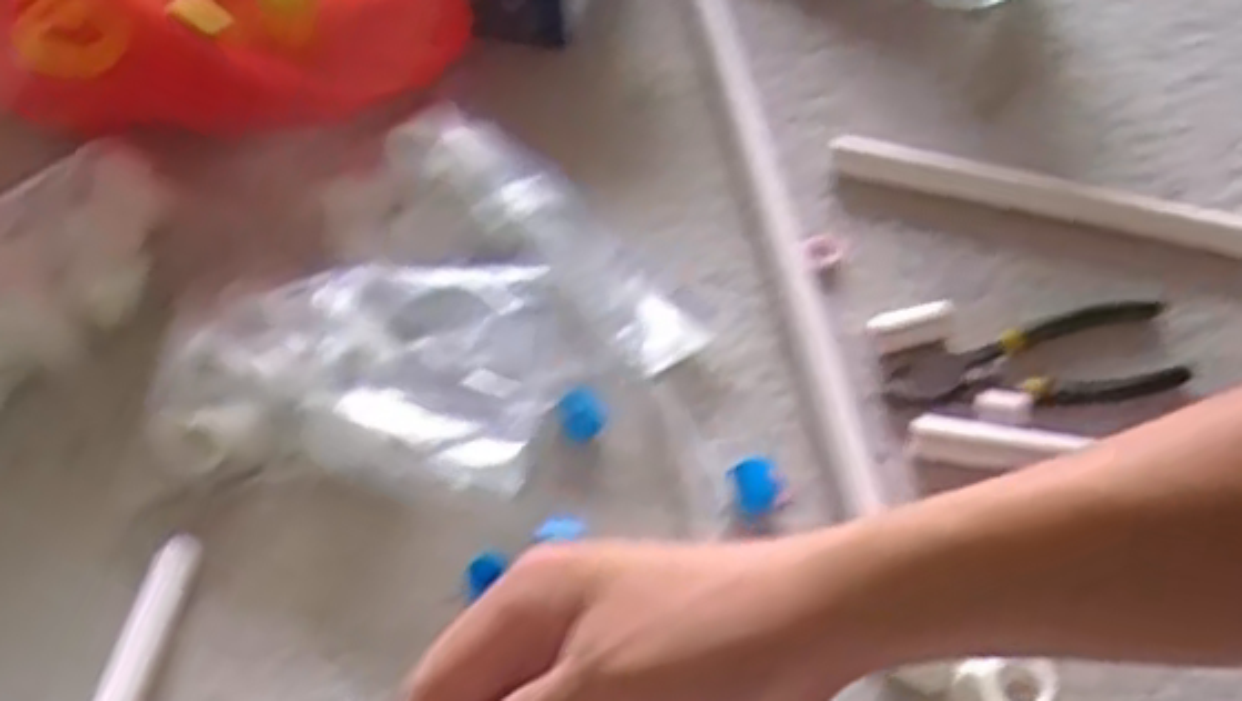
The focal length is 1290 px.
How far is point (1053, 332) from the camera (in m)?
0.676
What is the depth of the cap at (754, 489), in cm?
65.0
